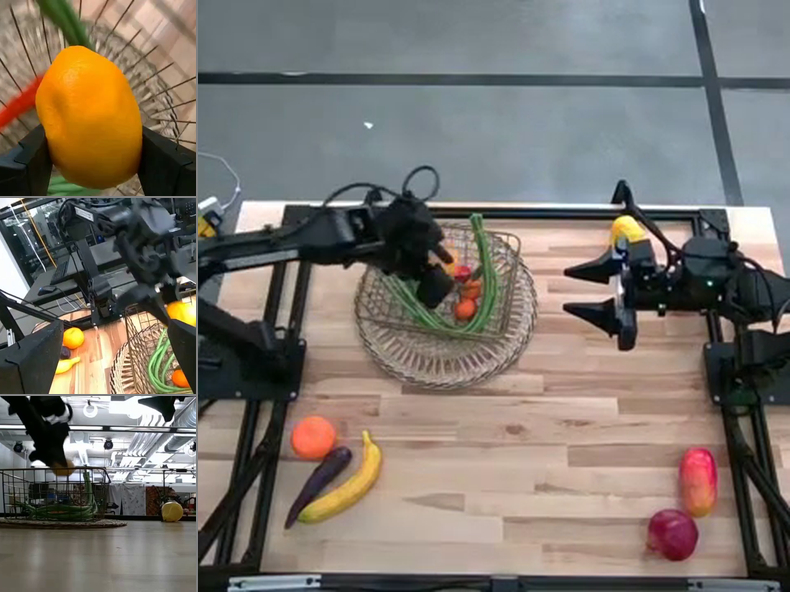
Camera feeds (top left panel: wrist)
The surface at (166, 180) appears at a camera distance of 0.072 m.
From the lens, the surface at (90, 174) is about 0.077 m away.
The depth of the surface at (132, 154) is 0.081 m.
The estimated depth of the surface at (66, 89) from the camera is 0.077 m.
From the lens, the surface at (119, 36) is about 0.309 m away.
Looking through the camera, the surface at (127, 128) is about 0.079 m away.
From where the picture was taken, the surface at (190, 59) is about 0.342 m away.
